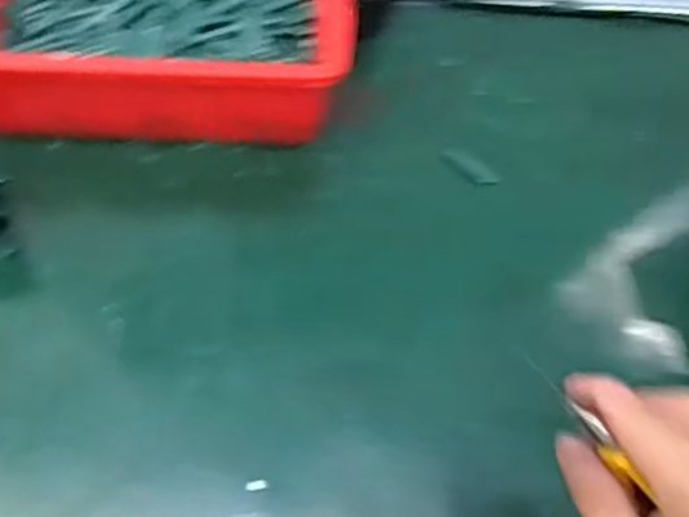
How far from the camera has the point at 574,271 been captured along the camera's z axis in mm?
471

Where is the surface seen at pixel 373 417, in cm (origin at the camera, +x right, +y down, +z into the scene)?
(1.5, 8.5, 40.1)

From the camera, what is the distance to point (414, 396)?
0.410 meters

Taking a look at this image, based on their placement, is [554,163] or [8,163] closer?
[8,163]

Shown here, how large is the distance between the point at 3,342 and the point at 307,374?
0.565ft

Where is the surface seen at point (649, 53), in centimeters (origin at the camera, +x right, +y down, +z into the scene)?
(22.5, -15.3, 57.6)

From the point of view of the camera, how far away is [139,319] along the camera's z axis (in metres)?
0.412

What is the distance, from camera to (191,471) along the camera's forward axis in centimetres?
37.3

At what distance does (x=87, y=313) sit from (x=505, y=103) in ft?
1.092

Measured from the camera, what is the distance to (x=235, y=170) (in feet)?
1.595

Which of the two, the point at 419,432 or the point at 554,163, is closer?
the point at 419,432

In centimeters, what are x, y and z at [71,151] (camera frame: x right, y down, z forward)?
(-18.0, -7.1, 46.9)

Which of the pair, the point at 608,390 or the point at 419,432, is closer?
the point at 608,390

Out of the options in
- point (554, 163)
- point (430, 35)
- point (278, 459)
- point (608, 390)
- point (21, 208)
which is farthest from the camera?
point (430, 35)

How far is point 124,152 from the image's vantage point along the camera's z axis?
0.479 metres

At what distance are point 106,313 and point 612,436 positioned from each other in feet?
0.882

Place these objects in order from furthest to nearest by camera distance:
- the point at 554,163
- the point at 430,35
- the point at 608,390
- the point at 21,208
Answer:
1. the point at 430,35
2. the point at 554,163
3. the point at 21,208
4. the point at 608,390

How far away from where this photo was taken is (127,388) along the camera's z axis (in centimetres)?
38.7

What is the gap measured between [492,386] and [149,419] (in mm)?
187

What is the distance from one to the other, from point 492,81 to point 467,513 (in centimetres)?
32.2

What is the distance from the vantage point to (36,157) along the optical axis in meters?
0.459

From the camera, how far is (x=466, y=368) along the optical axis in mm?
424

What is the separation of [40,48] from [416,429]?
1.145 feet
